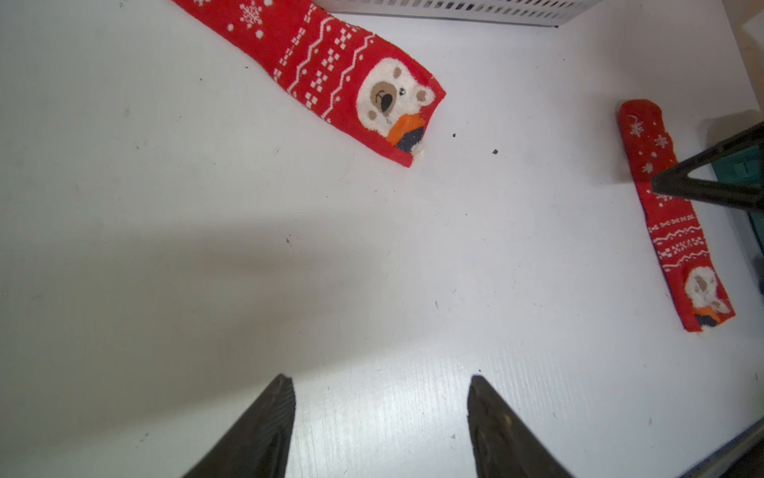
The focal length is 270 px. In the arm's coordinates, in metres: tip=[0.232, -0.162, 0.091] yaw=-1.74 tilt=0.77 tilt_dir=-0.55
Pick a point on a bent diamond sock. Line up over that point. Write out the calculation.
Bent diamond sock: at (354, 78)
Spot straight below the gripper: (337, 351)
Error right in the image: about 0.002 m
Error up in the image: about 0.172 m
Image right, in the arm's axes = (cos(yaw), sin(yaw)) = (cos(-1.74), sin(-1.74)) = (-0.168, -0.986)
Image up, in the arm's axes = (-sin(yaw), cos(yaw)) = (0.986, -0.168)
Move = error right * image right + error up * image up = 0.002 * (-0.168, -0.986) + 0.172 * (0.986, -0.168) = (0.169, -0.031) m
Target = tip + move = (0.232, -0.162) + (0.169, -0.031) = (0.401, -0.193) m
Length of the move = sqrt(0.169^2 + (-0.031)^2) = 0.172 m
Already lined up (within 0.02 m)? 0.172 >= 0.02, so no
